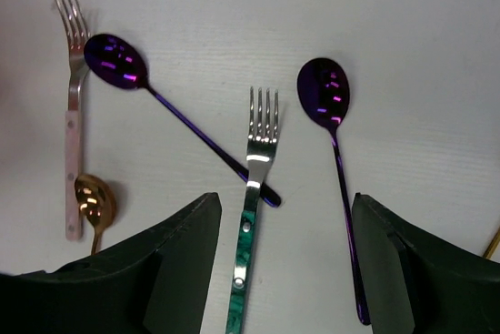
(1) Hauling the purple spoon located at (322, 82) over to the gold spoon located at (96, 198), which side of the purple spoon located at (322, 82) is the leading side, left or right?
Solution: left
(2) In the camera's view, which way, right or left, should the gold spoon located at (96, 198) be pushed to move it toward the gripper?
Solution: right
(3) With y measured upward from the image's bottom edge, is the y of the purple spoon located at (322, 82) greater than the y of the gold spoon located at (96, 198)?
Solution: yes
